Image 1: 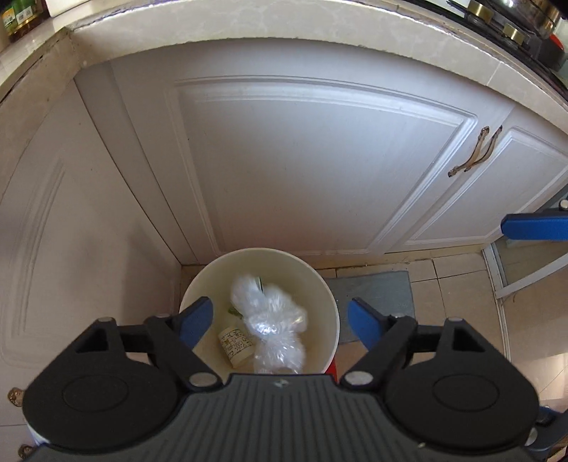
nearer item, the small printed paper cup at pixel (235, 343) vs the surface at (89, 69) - The surface at (89, 69).
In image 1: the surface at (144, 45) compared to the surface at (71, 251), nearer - The surface at (144, 45).
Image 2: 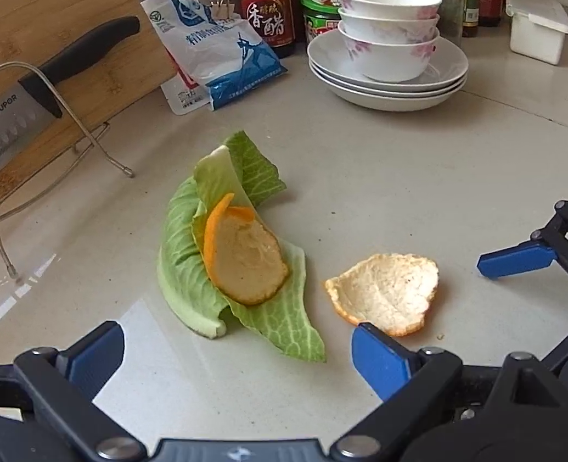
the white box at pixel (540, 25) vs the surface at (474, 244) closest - The surface at (474, 244).
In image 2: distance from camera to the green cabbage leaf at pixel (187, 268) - 0.245 metres.
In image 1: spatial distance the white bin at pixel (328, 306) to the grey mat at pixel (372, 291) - 0.566 metres.
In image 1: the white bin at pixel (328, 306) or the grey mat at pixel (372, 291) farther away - The grey mat.
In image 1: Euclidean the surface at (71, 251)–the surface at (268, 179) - 0.328 metres.
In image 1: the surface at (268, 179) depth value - 0.446 metres.
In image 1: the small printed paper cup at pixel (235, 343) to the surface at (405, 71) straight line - 0.583 metres.
